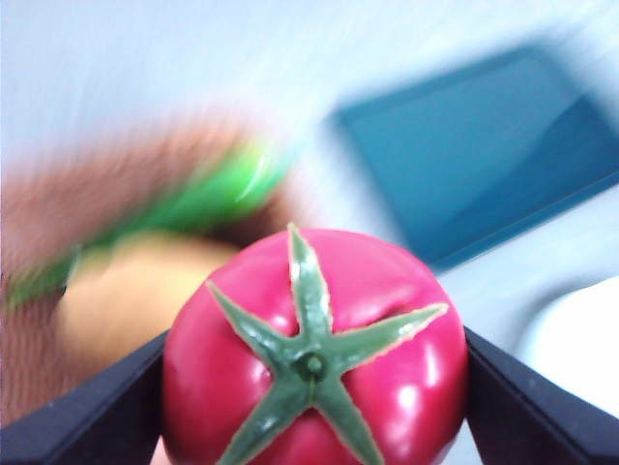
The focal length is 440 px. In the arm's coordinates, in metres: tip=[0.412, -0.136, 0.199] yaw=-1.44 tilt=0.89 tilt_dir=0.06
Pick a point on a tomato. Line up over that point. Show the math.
Tomato: at (314, 355)
Spot straight below the gripper: (320, 338)
Error right in the image: about -0.003 m
Error up in the image: about -0.011 m
Image right, in the arm's axes = (cos(yaw), sin(yaw)) = (cos(-1.44), sin(-1.44)) = (0.130, -0.991)
Image up, in the arm's axes = (-sin(yaw), cos(yaw)) = (0.991, 0.130)
Move = error right * image right + error up * image up = -0.003 * (0.130, -0.991) + (-0.011) * (0.991, 0.130) = (-0.011, 0.002) m
Goal = tip + move = (0.412, -0.136) + (-0.011, 0.002) = (0.401, -0.134) m
Distance to move = sqrt((-0.011)^2 + 0.002^2) = 0.011 m
Lined up already (within 0.02 m)? 0.011 < 0.02, so yes
